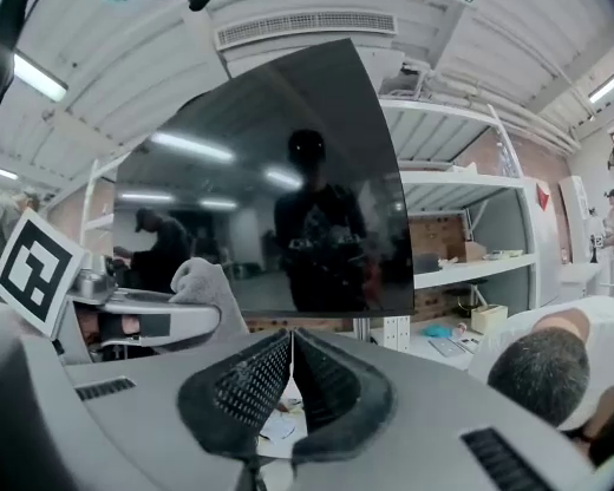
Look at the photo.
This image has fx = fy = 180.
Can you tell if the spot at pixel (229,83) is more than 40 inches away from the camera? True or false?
false
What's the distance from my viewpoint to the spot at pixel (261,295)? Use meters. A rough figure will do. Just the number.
0.40
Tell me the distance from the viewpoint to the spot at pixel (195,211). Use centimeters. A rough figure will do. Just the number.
46
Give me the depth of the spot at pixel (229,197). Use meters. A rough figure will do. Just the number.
0.43
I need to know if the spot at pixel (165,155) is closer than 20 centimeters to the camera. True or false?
false
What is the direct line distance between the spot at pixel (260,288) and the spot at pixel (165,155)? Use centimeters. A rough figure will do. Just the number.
60
